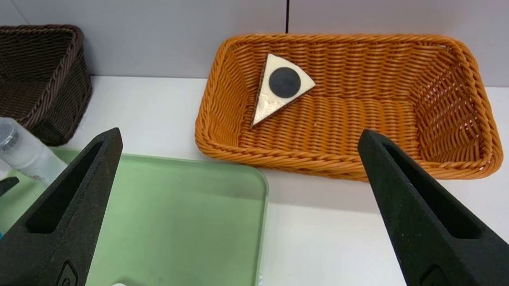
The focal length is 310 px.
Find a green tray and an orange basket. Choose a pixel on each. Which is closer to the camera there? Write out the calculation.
Green tray: at (178, 246), depth ≈ 37.2 cm
Orange basket: at (400, 88), depth ≈ 41.2 cm
Comparison: 37.2 < 41.2
Closer to the camera: green tray
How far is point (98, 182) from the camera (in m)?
0.10
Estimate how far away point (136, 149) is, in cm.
46.5
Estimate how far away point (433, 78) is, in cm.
38.3
